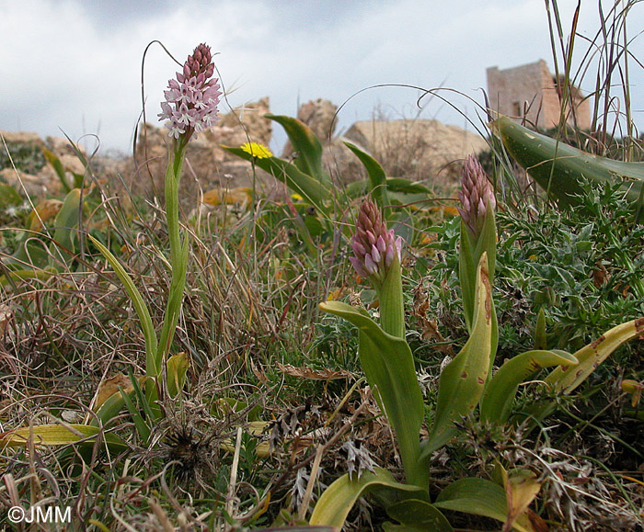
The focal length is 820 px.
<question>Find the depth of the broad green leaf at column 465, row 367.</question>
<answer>17.9 inches.</answer>
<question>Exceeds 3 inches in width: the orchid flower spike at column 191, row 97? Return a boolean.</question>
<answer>False</answer>
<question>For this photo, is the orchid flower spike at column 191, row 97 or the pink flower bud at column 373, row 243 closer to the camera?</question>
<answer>The pink flower bud.</answer>
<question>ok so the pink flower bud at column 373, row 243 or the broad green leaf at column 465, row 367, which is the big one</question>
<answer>The broad green leaf.</answer>
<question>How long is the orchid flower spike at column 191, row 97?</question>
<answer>2.6 inches.</answer>
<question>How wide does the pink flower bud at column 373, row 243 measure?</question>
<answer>1.1 inches.</answer>
